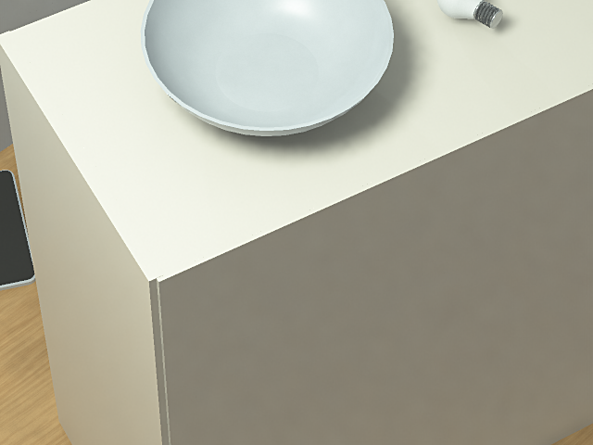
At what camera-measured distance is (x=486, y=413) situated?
5.905ft

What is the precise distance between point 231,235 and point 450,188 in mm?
190

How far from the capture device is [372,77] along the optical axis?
1413 mm

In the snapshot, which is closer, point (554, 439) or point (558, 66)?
point (558, 66)

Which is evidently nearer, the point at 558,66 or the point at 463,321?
the point at 558,66

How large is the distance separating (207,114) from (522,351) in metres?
0.472

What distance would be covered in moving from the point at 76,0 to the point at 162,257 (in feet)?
4.130

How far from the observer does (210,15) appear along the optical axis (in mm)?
1474

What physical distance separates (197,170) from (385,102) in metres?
0.156

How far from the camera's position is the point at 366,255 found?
1.464m

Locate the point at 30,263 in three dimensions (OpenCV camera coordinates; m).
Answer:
(-0.288, 0.045, 2.053)

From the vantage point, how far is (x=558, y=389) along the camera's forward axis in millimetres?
1846

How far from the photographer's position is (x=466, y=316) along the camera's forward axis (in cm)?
162.9

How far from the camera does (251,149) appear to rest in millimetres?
1414

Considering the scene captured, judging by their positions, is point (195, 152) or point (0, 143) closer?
point (195, 152)

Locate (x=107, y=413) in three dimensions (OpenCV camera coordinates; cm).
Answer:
(-16.8, 16.9, 168.8)

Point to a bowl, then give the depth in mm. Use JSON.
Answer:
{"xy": [267, 59], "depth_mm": 1461}

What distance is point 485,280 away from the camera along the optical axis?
159.7 centimetres
